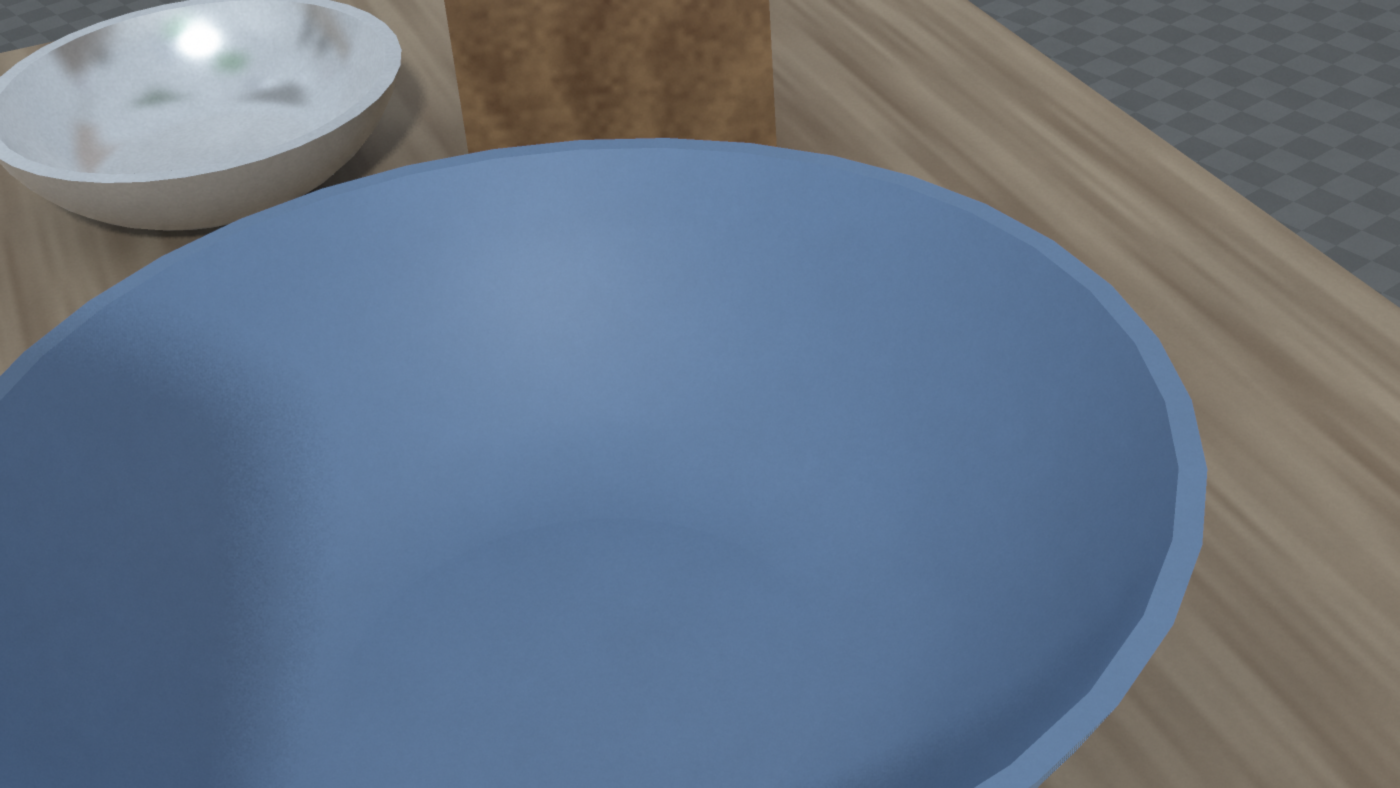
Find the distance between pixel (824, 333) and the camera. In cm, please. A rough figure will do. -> Looks like 26 centimetres.
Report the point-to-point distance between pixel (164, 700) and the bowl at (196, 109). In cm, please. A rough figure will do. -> About 18 centimetres apart.
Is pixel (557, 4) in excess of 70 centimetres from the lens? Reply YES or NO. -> NO
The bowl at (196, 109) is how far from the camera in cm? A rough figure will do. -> I'd estimate 37 centimetres.
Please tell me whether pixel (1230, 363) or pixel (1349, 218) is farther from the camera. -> The more distant is pixel (1349, 218).
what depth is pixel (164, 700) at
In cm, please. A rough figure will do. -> Looks like 22 centimetres.
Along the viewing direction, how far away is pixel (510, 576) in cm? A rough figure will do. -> Somewhere near 25 centimetres.
